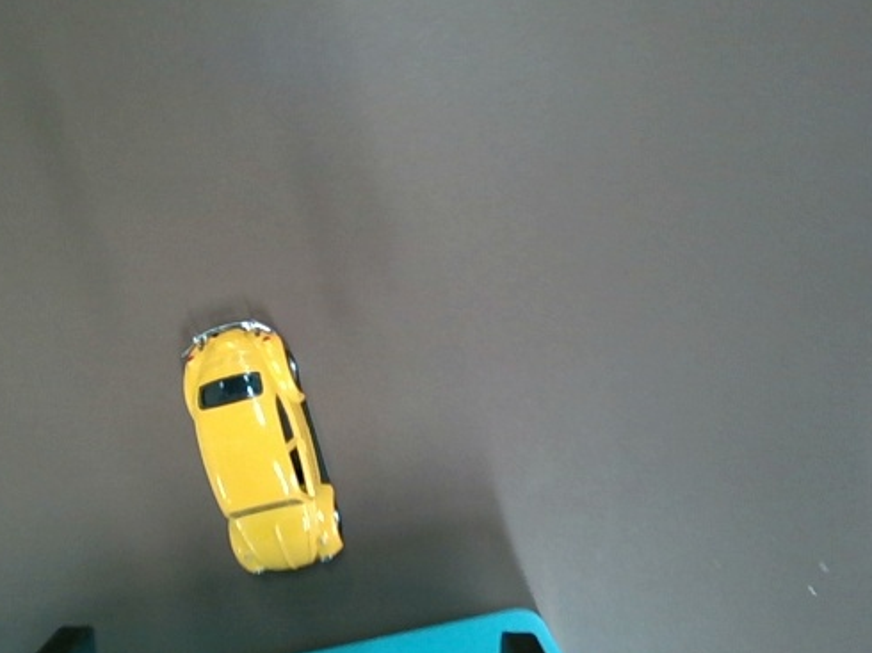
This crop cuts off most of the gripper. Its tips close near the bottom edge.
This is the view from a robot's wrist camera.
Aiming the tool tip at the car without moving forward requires 2.3 centimeters left and 1.7 centimeters up.
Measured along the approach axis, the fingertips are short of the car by 11.0 centimeters.
